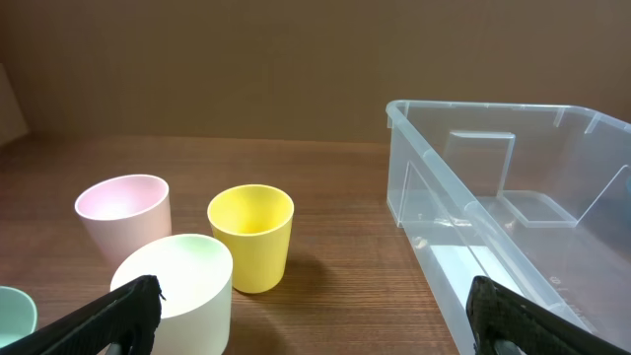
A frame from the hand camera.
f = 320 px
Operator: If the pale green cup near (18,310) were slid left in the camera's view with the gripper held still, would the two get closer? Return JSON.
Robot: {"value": "no"}
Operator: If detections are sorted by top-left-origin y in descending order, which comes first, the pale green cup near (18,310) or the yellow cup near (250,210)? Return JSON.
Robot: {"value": "the pale green cup"}
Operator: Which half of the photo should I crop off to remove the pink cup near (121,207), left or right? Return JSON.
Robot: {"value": "left"}
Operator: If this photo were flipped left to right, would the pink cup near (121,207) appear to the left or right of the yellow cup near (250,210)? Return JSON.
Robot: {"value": "right"}
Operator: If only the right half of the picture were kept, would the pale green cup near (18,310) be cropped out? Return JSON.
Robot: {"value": "yes"}
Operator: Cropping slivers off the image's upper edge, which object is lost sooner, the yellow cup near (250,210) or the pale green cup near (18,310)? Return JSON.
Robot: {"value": "the yellow cup"}
